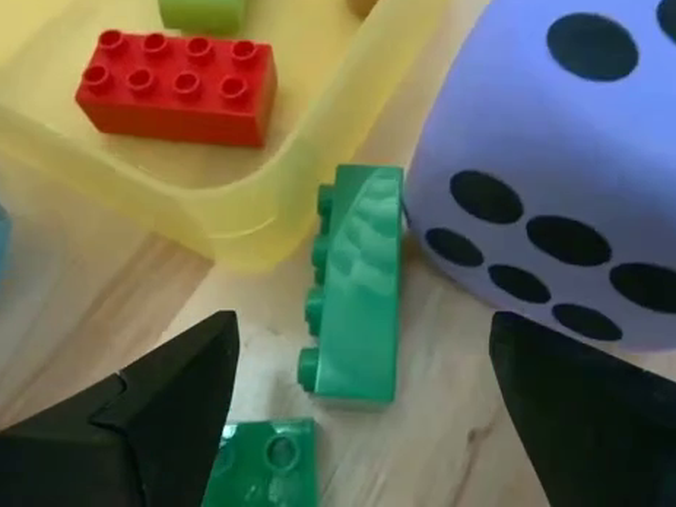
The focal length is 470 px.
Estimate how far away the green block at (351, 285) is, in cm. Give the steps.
Actual span ≈ 6.3 cm
Edge pixels: (345, 403), (358, 165)
Apparent span = √((358 - 345)² + (403 - 165)²) = 238 px
Depth = focal length · actual span / apparent span = 470 · 6.3 / 238 = 12.4 cm
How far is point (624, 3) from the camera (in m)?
0.091
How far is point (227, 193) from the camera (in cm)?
9.5
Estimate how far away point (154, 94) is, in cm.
16.1
